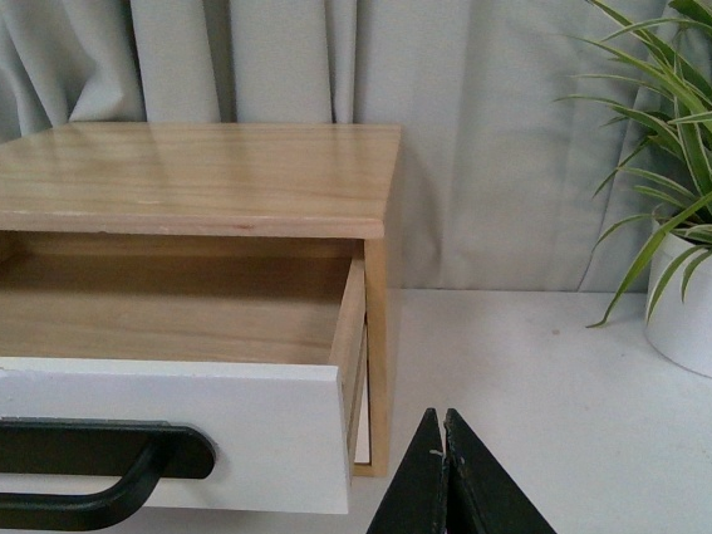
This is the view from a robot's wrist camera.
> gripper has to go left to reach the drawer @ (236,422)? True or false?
true
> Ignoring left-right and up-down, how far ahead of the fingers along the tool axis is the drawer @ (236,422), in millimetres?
approximately 66 millimetres
